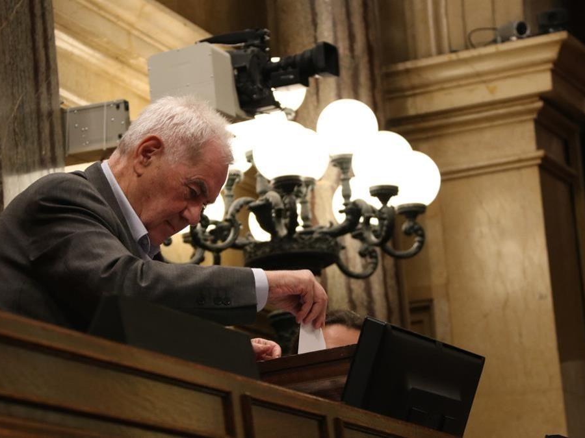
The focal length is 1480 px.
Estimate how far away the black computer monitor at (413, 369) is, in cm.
355.1
